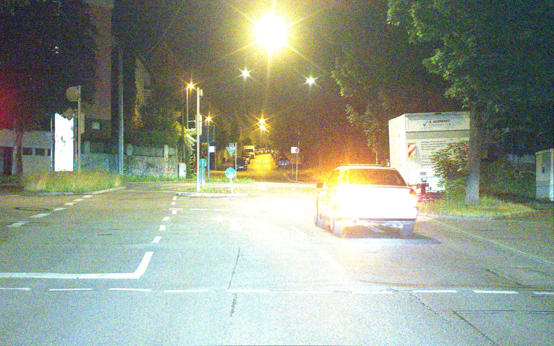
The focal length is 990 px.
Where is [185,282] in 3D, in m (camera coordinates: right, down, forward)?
(-1.11, 1.40, 12.34)

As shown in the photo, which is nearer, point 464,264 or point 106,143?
point 464,264

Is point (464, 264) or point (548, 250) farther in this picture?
point (548, 250)

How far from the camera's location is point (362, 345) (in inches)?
326

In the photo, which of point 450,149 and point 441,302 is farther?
point 450,149

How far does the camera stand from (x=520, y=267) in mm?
14730

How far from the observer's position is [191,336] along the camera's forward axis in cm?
858

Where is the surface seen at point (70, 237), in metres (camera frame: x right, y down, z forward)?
(-3.87, 1.27, 18.70)

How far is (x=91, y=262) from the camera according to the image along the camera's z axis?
47.9 ft

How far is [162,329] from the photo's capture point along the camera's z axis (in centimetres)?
903

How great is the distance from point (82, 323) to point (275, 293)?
273 centimetres

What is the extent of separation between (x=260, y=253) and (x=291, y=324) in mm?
6909

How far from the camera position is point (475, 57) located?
86.3 feet

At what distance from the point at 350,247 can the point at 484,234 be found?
4385mm

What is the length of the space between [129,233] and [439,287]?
927 centimetres

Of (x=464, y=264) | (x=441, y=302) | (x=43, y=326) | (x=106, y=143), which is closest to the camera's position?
(x=43, y=326)

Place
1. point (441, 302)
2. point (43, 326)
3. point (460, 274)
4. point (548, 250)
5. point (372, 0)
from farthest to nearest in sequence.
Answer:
point (372, 0)
point (548, 250)
point (460, 274)
point (441, 302)
point (43, 326)

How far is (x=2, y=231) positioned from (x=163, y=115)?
56.7 metres

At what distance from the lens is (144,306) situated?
10.5 metres

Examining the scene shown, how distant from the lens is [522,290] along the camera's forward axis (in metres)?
11.9

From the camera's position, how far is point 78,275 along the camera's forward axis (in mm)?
12924

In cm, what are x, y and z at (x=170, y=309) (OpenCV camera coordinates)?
(-108, 143, 1017)

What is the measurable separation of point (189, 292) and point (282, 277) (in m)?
1.87
